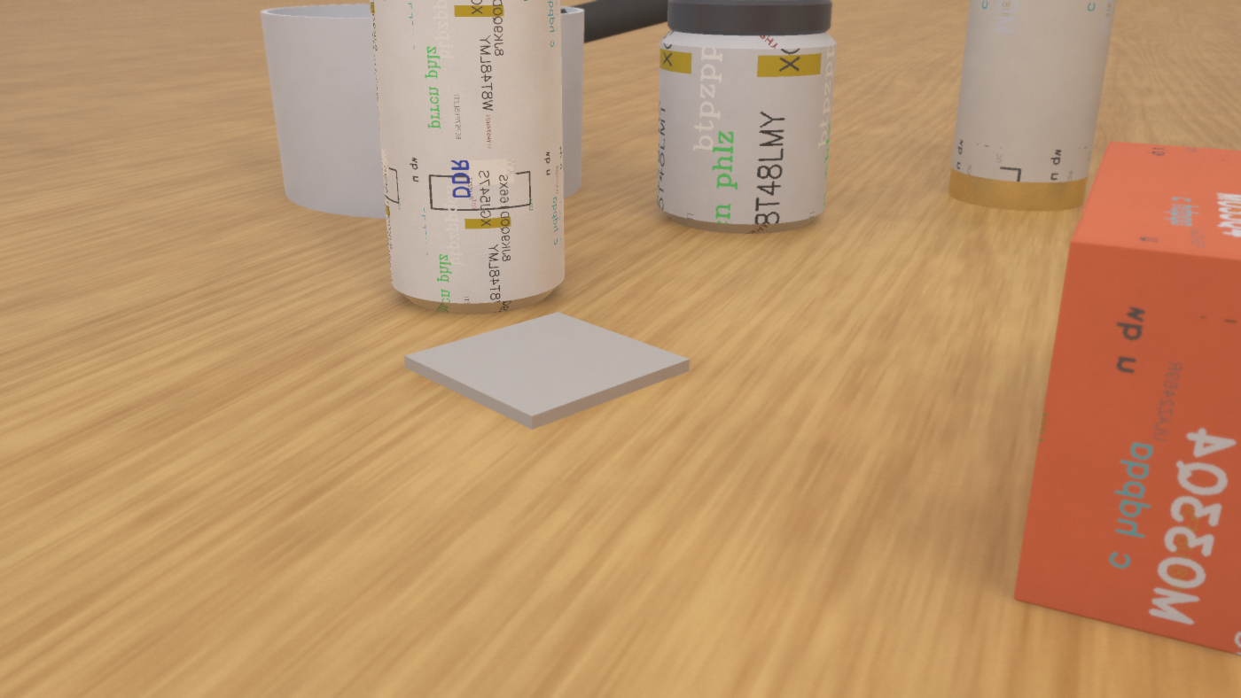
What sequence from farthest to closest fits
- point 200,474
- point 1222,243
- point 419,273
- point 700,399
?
point 419,273
point 700,399
point 200,474
point 1222,243

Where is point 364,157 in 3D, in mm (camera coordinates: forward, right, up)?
(511, -125, 94)

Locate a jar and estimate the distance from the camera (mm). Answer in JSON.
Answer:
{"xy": [745, 113], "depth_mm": 470}

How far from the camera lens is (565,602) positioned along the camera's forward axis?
0.698 ft

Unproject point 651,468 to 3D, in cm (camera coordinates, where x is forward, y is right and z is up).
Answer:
(26.9, 0.8, -3.1)

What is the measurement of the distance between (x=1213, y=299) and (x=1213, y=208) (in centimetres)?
3.8

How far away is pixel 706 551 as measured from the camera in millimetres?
231

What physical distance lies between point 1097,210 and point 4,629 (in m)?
0.229

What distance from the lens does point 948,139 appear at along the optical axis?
753 mm

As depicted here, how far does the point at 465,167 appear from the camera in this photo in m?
0.358

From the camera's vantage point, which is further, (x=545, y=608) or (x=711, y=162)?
(x=711, y=162)

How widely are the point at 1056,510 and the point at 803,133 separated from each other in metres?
0.306

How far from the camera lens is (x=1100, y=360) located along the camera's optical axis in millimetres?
191

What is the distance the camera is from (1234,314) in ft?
0.587

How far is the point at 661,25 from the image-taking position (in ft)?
6.459

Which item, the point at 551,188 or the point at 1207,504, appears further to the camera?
the point at 551,188

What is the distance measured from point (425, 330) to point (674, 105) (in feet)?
0.614

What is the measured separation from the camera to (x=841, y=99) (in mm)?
959
